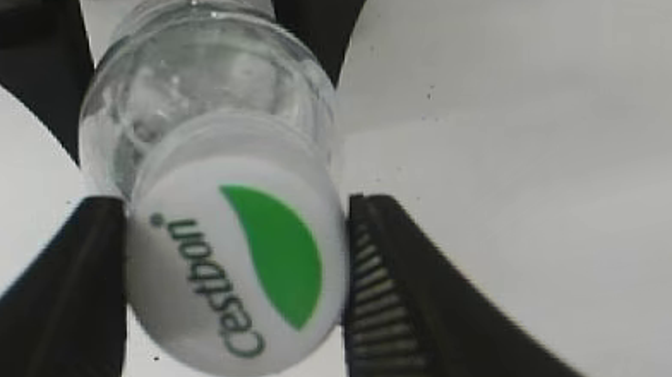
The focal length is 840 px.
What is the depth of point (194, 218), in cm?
10.9
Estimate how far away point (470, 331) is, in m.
0.083
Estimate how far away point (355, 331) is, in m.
0.112
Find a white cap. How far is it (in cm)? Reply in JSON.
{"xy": [237, 268], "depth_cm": 10.9}
